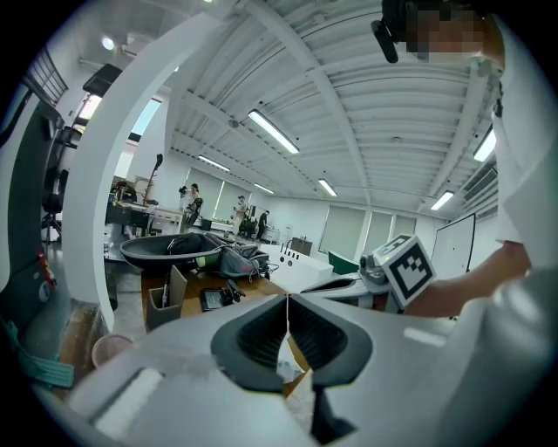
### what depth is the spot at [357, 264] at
3.86 metres

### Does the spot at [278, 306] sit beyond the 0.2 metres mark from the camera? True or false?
false

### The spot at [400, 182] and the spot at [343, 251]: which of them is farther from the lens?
the spot at [343, 251]

